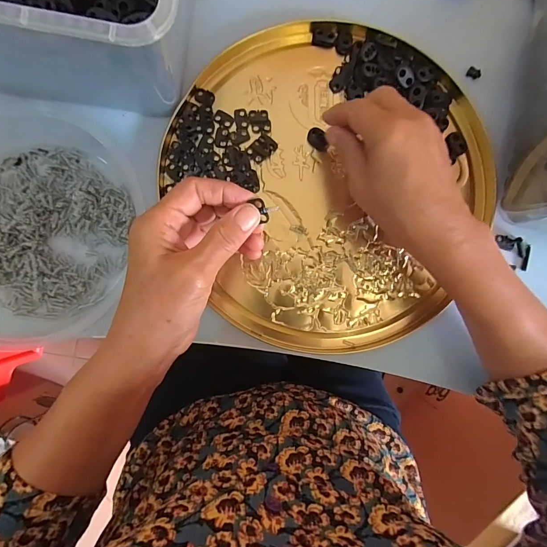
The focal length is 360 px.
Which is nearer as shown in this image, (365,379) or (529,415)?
(529,415)

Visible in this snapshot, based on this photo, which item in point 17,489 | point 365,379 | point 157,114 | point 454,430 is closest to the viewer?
point 17,489

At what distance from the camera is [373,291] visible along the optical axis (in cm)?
32.8

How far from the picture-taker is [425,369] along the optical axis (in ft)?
1.092

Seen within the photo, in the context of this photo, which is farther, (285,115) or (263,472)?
(285,115)

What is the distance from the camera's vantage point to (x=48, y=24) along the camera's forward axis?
188 mm

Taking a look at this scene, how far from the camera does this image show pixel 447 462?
848mm

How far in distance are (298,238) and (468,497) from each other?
32.09 inches

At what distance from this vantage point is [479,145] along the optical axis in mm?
334

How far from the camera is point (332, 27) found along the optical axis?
1.154 feet

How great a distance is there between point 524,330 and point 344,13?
1.074 ft

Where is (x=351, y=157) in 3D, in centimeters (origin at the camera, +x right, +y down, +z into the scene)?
(5.9, -8.8, 27.0)

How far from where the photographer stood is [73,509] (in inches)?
10.22

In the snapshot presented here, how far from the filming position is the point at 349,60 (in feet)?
1.096

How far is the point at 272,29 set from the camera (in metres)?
0.342

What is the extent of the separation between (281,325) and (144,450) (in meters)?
0.227

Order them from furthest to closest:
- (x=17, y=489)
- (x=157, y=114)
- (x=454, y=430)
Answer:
(x=454, y=430)
(x=157, y=114)
(x=17, y=489)

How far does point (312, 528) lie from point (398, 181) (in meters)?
0.233

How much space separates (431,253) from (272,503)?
199 millimetres

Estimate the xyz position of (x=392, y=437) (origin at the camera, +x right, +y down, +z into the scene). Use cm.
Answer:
(14.0, 19.2, 41.6)

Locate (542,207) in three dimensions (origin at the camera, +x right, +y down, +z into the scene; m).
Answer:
(0.226, -0.055, 0.296)

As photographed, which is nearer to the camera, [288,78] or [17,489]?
[17,489]

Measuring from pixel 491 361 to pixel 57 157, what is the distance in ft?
1.298
